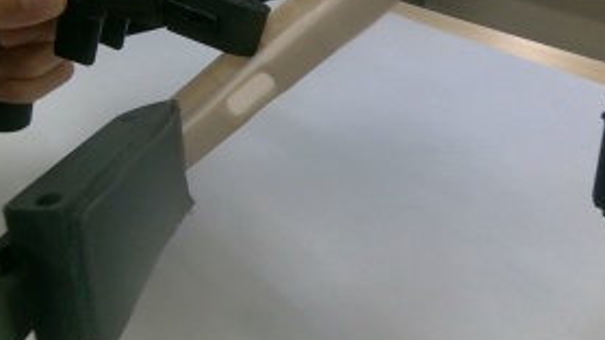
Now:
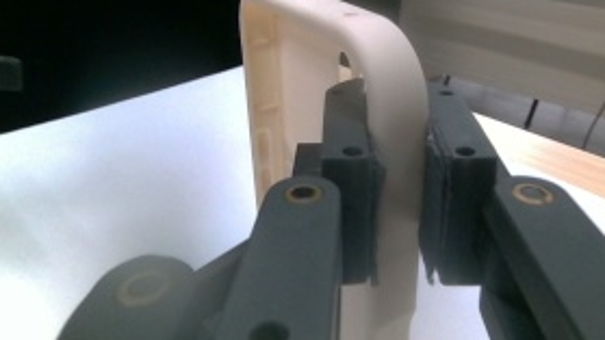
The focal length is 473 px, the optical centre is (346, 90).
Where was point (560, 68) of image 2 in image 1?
[591, 17]
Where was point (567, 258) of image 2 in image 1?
on the gripper
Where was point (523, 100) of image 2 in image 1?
hidden
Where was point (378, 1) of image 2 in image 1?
out of view
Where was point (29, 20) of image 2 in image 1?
out of view
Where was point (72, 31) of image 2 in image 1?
out of view
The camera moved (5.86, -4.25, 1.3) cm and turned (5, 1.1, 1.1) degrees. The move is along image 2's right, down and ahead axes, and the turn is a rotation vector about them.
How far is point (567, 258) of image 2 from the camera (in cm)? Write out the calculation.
Same point in image 1: it moves with the camera, so can't triangulate
Estimated depth ≈ 5.6 cm
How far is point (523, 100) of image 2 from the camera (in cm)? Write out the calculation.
Same point in image 1: hidden, so can't triangulate
Estimated depth ≈ 163.9 cm
